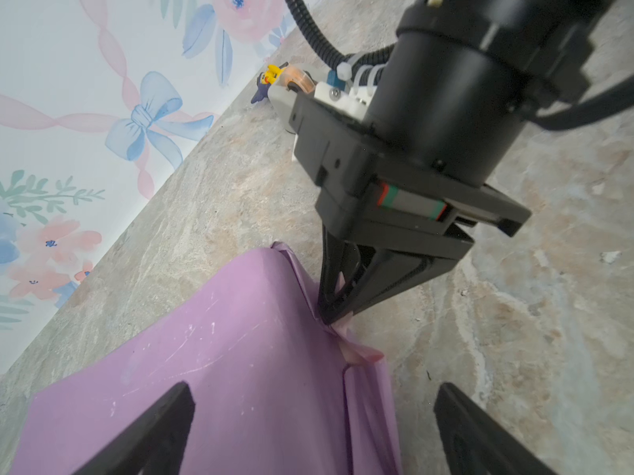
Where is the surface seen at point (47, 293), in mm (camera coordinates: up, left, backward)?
(-90, 460, -452)

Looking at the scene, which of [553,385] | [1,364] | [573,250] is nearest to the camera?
[553,385]

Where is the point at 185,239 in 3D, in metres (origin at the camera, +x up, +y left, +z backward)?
(-0.003, 0.177, -0.360)

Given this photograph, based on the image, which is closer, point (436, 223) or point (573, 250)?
point (436, 223)

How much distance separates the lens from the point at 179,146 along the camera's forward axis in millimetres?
500

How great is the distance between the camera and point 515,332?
0.152 metres

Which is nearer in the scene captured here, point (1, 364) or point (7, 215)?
point (7, 215)

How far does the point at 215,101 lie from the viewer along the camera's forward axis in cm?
51.1

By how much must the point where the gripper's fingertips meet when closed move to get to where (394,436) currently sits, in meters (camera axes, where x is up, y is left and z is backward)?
(-0.053, -0.045, -0.056)

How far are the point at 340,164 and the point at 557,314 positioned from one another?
15.4cm

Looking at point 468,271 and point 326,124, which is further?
point 468,271

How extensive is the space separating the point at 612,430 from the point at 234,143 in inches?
17.82

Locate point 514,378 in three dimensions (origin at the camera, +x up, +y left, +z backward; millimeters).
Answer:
(-71, -107, -143)

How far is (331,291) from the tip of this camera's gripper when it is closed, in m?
0.069

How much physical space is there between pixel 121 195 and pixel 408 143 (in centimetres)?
53.3

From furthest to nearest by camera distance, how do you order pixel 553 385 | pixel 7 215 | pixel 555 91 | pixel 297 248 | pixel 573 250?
pixel 7 215, pixel 297 248, pixel 573 250, pixel 553 385, pixel 555 91

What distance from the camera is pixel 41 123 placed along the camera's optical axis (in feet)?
1.252

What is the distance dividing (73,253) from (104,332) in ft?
0.640

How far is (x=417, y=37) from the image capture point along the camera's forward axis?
9.1 cm

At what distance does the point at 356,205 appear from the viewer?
0.081 meters

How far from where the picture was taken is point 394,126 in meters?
0.097

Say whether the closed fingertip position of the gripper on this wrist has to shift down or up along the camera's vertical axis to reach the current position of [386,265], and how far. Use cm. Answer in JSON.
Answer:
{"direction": "up", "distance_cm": 4.2}

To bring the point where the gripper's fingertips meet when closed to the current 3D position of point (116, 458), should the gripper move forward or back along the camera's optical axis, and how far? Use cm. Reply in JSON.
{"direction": "back", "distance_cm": 3.3}

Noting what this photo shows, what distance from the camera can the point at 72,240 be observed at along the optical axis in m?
0.449

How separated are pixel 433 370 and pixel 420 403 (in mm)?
19

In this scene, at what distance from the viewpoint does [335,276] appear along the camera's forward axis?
0.509 feet
